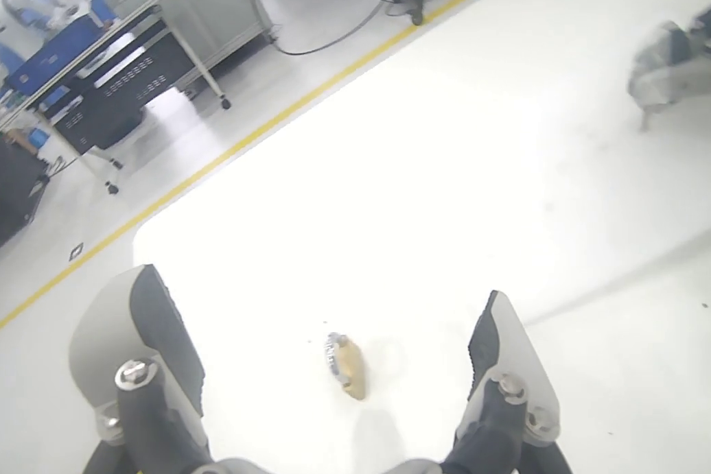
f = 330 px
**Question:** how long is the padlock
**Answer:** 2.2in

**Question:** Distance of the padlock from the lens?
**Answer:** 9.7in

